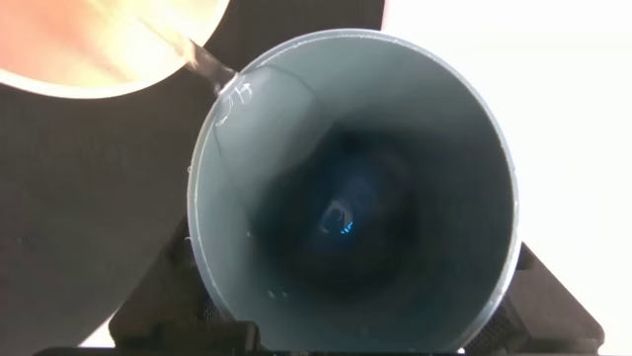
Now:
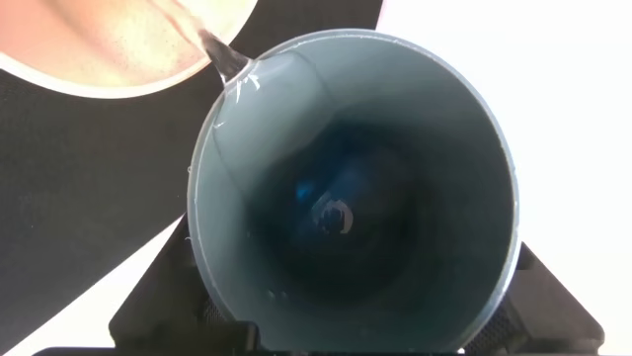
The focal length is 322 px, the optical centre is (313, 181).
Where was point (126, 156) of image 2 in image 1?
[144, 174]
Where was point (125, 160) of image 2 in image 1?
[143, 178]
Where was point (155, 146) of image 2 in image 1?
[170, 162]
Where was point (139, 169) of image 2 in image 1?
[157, 185]
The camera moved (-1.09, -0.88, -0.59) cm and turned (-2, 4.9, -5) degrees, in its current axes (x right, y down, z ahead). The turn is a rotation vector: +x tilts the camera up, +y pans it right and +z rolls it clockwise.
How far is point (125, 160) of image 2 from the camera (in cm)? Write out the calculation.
Same point in image 1: (143, 178)
Lens distortion: small
With the camera's turn undone = (143, 178) rotated by (2, -4.9, 5) degrees = (107, 149)
Disparity in x = 107 - 125 = -18 px
Pixels from centre = 107 - 313 = -206 px
Depth = (focal length · move right - pixels from centre · move ahead) / disparity = (322 · (-1.09) - (-206) · (-0.59)) / (-18) = (-350.98 - 121.54) / (-18) = -472.52 / (-18) = 26.3 cm
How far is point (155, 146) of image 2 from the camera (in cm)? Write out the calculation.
Same point in image 1: (170, 162)
Lens distortion: small
With the camera's turn undone = (170, 162) rotated by (2, -4.9, 5) degrees = (138, 135)
Disparity in x = 138 - 155 = -17 px
Pixels from centre = 138 - 313 = -175 px
Depth = (focal length · move right - pixels from centre · move ahead) / disparity = (322 · (-1.09) - (-175) · (-0.59)) / (-17) = (-350.98 - 103.25) / (-17) = -454.23 / (-17) = 26.7 cm
